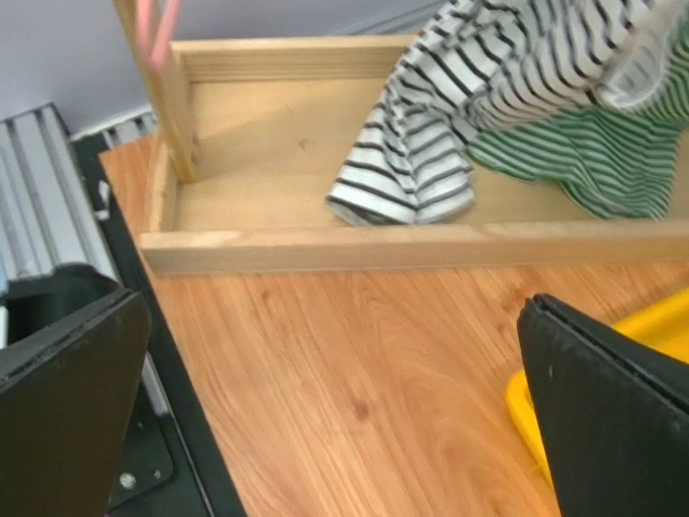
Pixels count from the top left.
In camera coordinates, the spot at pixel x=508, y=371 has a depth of 0.56m.
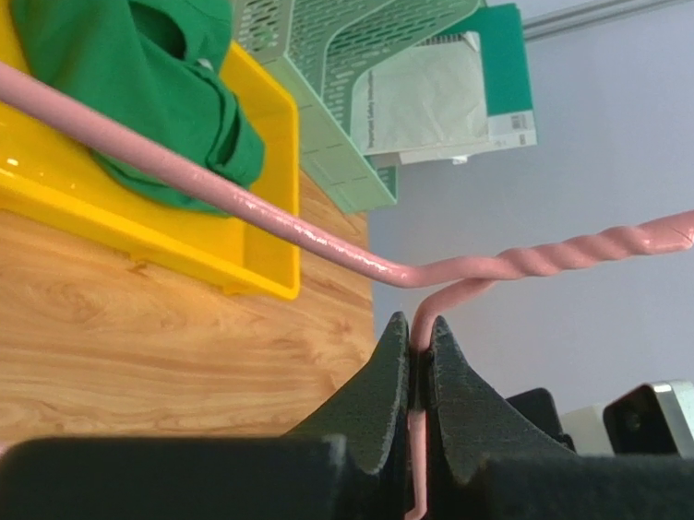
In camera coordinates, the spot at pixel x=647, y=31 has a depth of 0.94m.
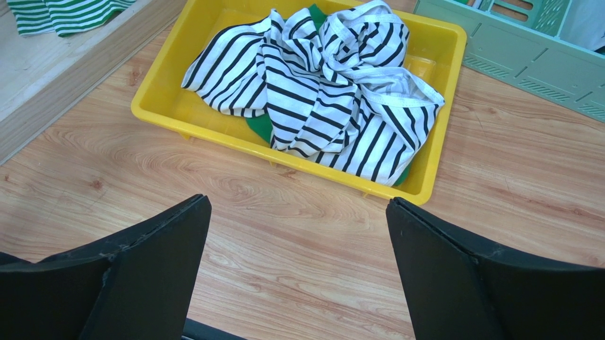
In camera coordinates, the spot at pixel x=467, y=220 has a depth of 0.38m.
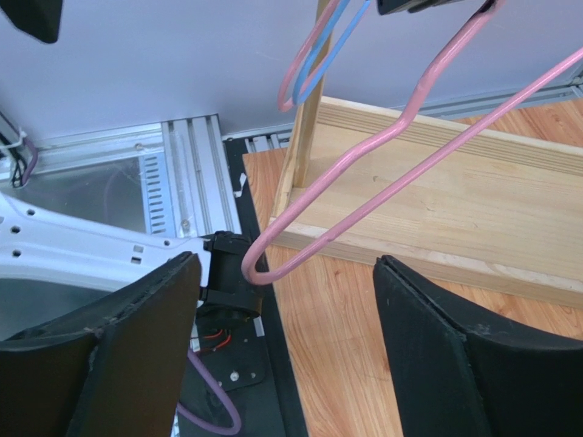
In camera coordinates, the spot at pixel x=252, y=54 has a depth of 0.55m.
